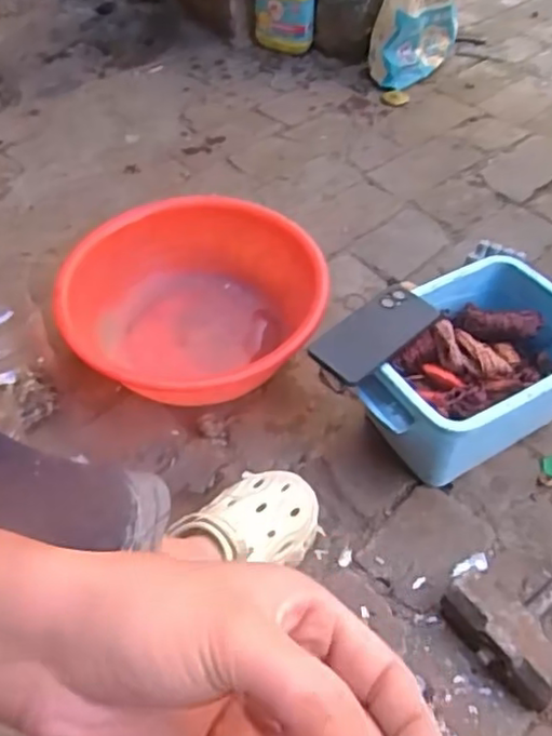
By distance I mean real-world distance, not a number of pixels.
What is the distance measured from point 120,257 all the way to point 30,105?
0.704m

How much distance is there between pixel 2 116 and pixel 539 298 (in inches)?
46.69

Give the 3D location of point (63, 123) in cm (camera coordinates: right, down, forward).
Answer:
(-46.8, -53.6, 144.1)

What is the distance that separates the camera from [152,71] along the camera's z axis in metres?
1.528

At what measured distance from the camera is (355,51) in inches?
57.94

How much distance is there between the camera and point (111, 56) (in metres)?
1.594

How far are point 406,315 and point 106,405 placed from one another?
422 millimetres

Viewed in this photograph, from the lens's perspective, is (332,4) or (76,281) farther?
(332,4)

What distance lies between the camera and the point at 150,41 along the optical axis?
5.322 ft

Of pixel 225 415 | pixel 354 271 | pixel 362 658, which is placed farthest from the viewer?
pixel 354 271

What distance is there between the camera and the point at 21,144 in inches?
54.65

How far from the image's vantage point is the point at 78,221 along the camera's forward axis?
1192mm

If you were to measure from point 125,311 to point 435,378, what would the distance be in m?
0.468

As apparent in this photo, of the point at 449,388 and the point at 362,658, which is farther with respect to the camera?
the point at 449,388

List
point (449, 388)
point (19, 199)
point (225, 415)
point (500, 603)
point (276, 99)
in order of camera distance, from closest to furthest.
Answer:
point (500, 603)
point (449, 388)
point (225, 415)
point (19, 199)
point (276, 99)

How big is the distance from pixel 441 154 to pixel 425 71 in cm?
31.4

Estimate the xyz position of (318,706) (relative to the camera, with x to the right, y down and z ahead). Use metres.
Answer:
(0.011, 0.089, 0.194)

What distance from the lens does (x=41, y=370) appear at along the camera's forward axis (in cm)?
91.4

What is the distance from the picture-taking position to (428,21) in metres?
1.376

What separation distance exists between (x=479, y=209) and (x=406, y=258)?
7.05 inches

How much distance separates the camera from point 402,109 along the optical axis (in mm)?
1358

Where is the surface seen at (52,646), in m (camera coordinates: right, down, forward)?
(-0.067, 0.083, 0.217)

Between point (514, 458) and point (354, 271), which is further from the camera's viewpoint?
point (354, 271)
